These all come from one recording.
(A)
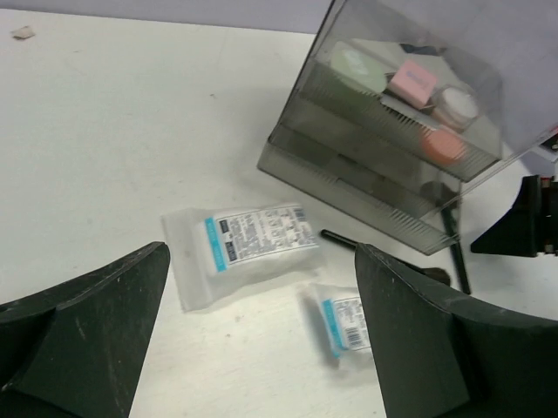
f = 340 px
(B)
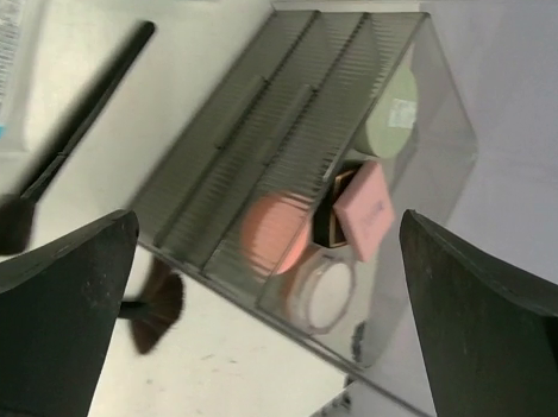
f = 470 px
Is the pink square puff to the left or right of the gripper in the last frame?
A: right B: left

A: right

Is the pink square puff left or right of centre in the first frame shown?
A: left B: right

B: right

